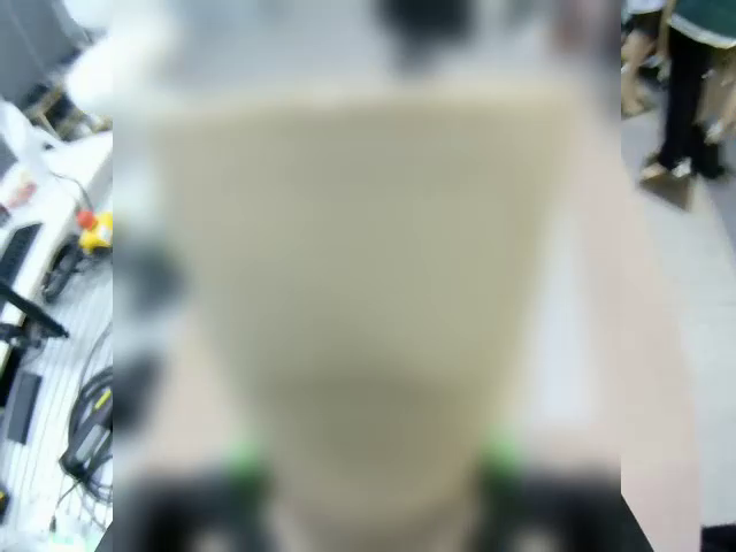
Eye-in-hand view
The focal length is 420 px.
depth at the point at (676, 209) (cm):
147.6
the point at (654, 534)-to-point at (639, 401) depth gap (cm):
7.1
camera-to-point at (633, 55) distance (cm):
154.5
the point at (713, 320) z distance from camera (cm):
119.6
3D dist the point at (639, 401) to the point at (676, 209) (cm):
163.8
